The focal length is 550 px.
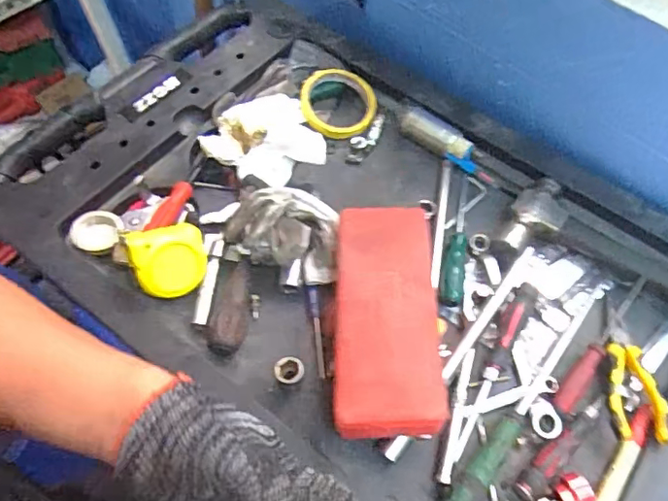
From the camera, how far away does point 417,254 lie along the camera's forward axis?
0.542 m

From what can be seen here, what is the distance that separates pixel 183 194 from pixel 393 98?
0.959 ft

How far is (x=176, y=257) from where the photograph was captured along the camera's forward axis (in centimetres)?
54.5

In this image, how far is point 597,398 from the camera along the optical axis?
20.28 inches

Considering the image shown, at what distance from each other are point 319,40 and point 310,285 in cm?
35.7

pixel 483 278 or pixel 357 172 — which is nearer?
pixel 483 278

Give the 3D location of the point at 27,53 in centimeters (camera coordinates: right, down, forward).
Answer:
(-66.0, -42.7, 124.8)

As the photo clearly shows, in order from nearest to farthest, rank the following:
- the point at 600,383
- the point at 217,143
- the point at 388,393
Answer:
the point at 388,393 < the point at 600,383 < the point at 217,143

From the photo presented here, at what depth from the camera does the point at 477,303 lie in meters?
0.552

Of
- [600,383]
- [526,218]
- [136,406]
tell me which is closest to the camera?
[136,406]

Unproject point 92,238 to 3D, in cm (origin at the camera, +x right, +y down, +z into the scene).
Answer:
(-25.4, -1.3, 61.1)

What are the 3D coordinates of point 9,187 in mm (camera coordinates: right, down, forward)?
(-360, -71, 649)

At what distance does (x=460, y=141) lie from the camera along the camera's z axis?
0.648 meters

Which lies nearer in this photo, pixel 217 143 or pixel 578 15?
pixel 578 15

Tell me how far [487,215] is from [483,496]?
0.307 meters

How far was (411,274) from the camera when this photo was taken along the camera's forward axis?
529mm

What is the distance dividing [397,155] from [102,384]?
17.05 inches

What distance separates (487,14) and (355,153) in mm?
234

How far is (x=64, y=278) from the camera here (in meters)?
0.591

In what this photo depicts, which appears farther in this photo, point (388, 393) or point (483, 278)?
point (483, 278)

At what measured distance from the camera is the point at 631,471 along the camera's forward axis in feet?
1.552

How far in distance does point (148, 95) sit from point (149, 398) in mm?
457

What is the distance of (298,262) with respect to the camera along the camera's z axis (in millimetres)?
568
